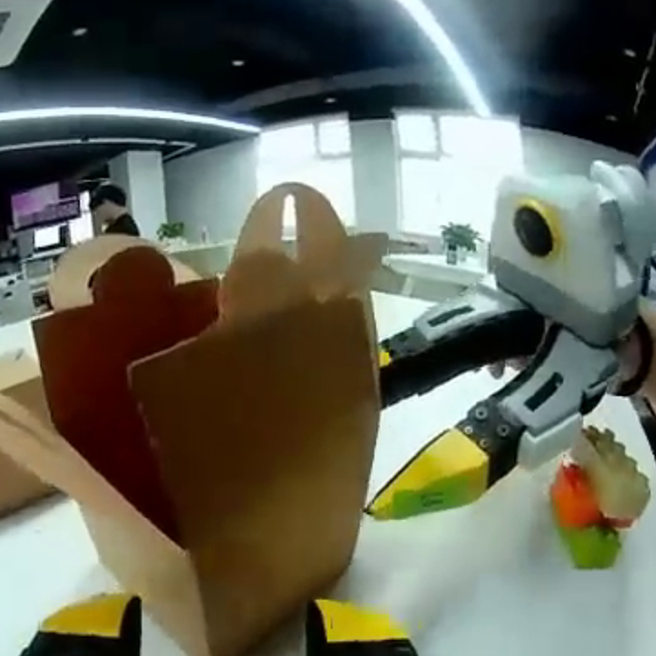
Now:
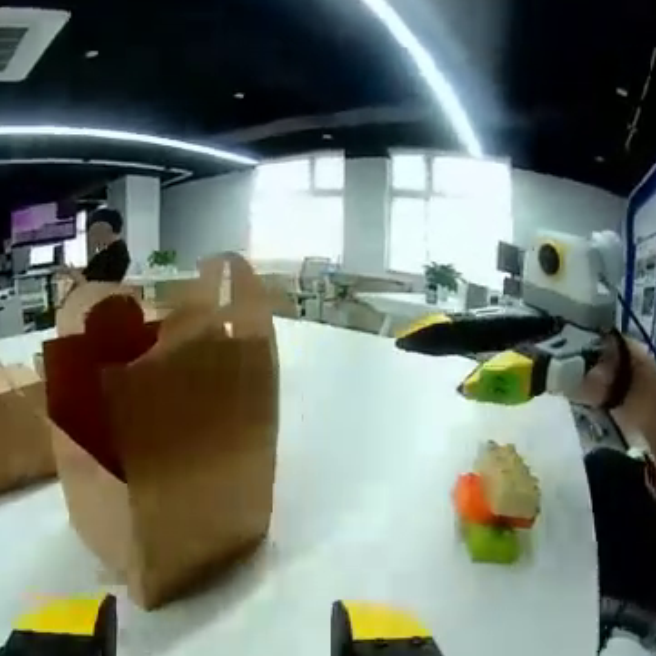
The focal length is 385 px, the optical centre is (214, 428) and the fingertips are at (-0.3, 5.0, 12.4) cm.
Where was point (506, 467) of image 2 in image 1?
[610, 459]
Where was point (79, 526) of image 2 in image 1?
[108, 562]
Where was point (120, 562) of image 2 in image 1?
[169, 618]
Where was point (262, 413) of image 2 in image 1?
[355, 395]
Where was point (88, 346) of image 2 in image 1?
[100, 322]
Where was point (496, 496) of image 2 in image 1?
[607, 495]
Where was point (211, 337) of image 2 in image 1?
[278, 299]
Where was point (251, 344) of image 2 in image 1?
[337, 307]
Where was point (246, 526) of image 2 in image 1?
[331, 547]
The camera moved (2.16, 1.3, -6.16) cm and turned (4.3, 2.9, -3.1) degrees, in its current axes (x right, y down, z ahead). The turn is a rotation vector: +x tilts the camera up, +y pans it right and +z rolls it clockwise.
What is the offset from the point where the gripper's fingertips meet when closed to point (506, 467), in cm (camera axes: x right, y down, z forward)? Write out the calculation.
Match in image 1: (610, 459)
Lens distortion: too large to triangulate
Depth ≈ 19.7 cm
Right of the camera ≈ 19.1 cm
Down from the camera ≈ 2.5 cm
Offset = (right, down, depth) − fingertips = (19.1, 2.5, 19.7) − (-0.3, 5.0, 12.4) = (19.4, -2.5, 7.3) cm
Between the fingers? no
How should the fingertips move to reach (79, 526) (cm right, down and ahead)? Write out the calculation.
Match in image 1: (108, 562)
Lens distortion: small
Corrected for the turn = (108, 562) rotated by (-4.3, -2.9, 3.1) degrees = (75, 591)
Disparity in y = 591 − 526 = 65 px
Pixels from centre = 591 − 428 = 163 px
Depth = (focal length × move down − pixels from centre × move ahead) ÷ disparity = (385 × 1.3 − 163 × (-6.16)) ÷ 65 = (500.5 − (-1004.08)) ÷ 65 = 1504.58 ÷ 65 = 23.1 cm
Right of the camera ≈ -8.7 cm
Down from the camera ≈ 6.3 cm
Offset = (right, down, depth) − fingertips = (-8.7, 6.3, 23.1) − (-0.3, 5.0, 12.4) = (-8.4, 1.3, 10.7) cm
Between the fingers? no
